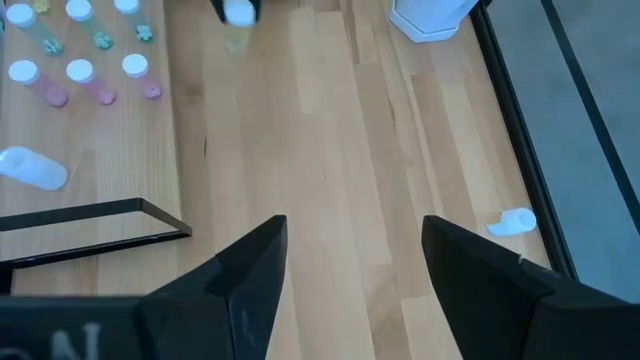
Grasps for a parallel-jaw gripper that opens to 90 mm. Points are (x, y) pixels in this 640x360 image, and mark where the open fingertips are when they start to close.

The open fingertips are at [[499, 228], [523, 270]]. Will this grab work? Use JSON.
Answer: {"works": false, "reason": "finger_hits_object"}

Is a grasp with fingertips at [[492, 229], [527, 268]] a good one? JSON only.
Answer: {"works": false, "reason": "misses"}

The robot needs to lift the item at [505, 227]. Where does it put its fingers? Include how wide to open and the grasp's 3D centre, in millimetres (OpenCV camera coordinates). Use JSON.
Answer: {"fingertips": [[503, 205], [516, 241]], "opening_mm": 52, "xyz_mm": [269, 63, 452]}

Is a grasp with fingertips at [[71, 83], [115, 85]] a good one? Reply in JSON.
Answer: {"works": true}

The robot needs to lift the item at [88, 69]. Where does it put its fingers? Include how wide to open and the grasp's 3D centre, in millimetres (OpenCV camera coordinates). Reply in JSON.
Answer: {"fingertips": [[75, 96], [110, 74]], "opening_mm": 46, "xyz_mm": [-268, -111, 379]}

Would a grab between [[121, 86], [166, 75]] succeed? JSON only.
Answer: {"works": true}

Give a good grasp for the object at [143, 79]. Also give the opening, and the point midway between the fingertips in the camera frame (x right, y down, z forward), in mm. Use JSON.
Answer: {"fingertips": [[125, 86], [161, 70]], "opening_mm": 47, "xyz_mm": [-214, -122, 393]}

